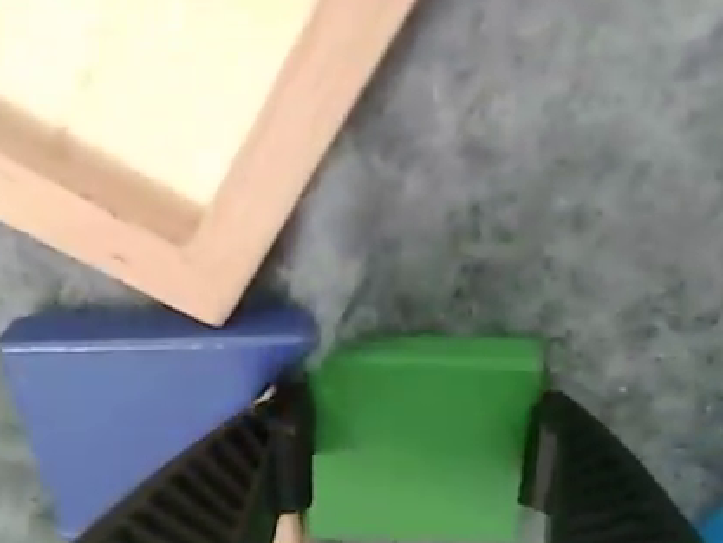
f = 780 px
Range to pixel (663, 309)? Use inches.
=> 4.5in or so.
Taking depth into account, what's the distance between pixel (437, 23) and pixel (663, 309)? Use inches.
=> roughly 2.1in
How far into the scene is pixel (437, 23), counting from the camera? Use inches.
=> Somewhere near 3.8in.
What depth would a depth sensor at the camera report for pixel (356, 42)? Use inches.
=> I'd estimate 3.7in.
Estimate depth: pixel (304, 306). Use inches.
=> Estimated at 4.6in.
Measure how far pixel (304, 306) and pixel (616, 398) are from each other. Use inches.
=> Straight line: 2.0in.
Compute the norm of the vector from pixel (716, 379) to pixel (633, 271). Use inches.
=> Around 0.9in, point to point.
